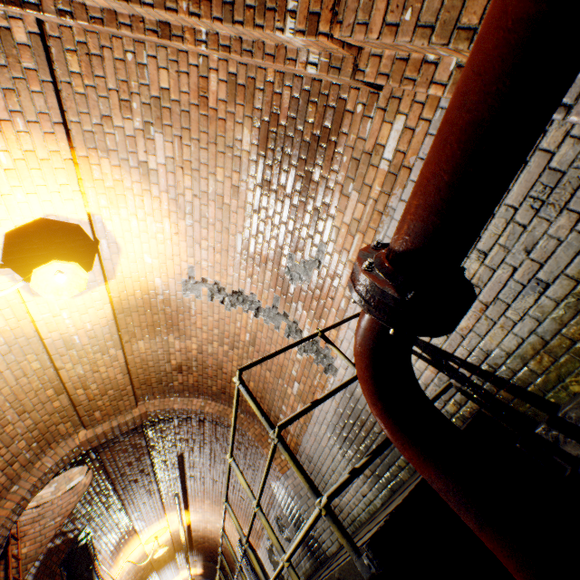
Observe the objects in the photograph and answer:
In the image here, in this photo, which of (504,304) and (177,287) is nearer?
(504,304)

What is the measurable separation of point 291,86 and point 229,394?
16.5 feet

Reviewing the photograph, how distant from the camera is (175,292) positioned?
14.0ft

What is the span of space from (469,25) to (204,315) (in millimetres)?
4221

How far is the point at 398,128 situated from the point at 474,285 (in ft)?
4.13

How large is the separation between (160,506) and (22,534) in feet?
13.0

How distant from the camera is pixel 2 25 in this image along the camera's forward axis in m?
2.17

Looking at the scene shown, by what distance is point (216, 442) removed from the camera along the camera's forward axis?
6922 mm

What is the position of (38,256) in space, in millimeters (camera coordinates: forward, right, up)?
(3148, -2730, 359)

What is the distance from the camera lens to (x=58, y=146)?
9.00ft

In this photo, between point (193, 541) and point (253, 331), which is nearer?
point (253, 331)

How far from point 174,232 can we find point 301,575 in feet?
25.0

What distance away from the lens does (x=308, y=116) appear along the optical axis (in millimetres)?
2600

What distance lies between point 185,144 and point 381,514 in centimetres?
380

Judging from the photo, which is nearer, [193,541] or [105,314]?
[105,314]

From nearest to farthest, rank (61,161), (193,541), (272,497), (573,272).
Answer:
(573,272), (61,161), (272,497), (193,541)

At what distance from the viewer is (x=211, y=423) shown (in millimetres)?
6441

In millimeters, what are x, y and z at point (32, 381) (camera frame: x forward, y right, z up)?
(3959, -3520, -1243)

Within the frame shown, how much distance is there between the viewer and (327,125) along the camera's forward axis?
2527 mm

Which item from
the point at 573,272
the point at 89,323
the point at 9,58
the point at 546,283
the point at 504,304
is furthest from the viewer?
the point at 89,323

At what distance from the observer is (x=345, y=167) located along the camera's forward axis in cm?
254

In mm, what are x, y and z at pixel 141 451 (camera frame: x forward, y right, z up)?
(6418, -3279, -3580)

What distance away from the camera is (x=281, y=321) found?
3967mm
